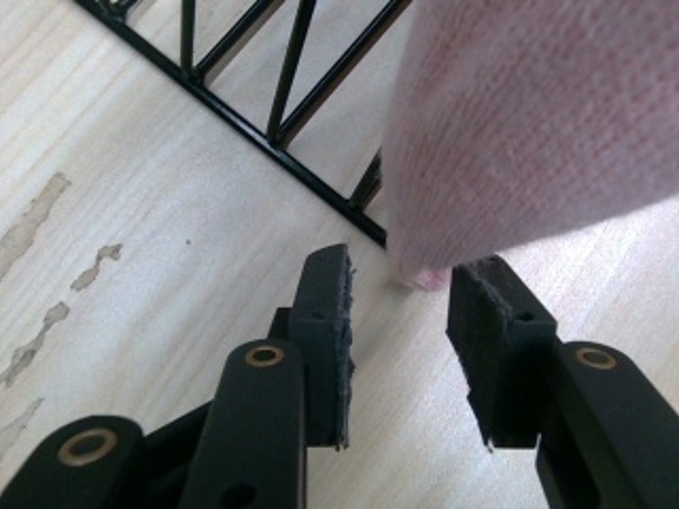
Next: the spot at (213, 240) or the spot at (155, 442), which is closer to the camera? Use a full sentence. In the comparison between the spot at (213, 240) and the spot at (155, 442), the closer to the camera is the spot at (155, 442).
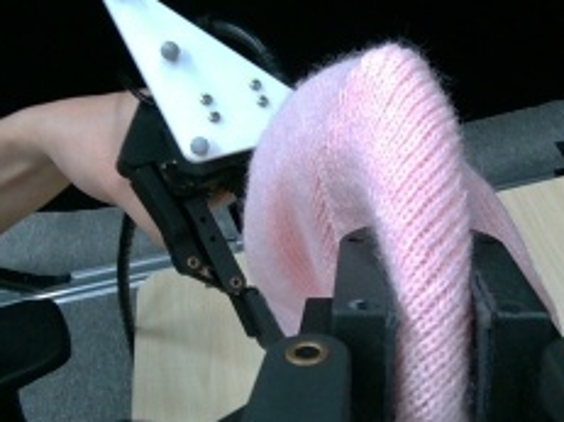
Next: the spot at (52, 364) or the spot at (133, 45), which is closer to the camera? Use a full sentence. In the comparison between the spot at (52, 364) and the spot at (133, 45), the closer to the camera is the spot at (133, 45).
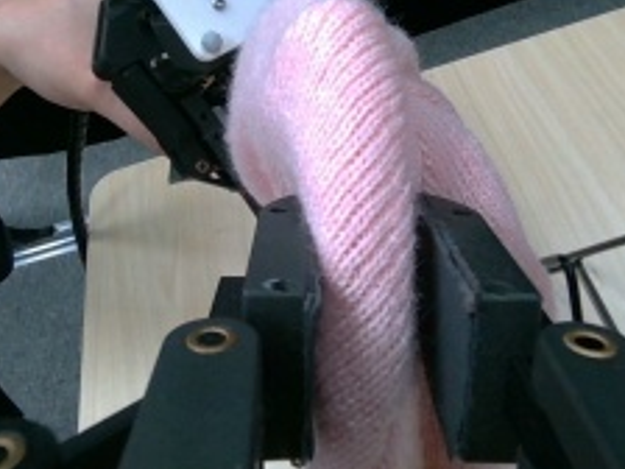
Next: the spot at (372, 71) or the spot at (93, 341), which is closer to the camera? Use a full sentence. In the comparison between the spot at (372, 71) and the spot at (93, 341), the closer to the camera is the spot at (372, 71).
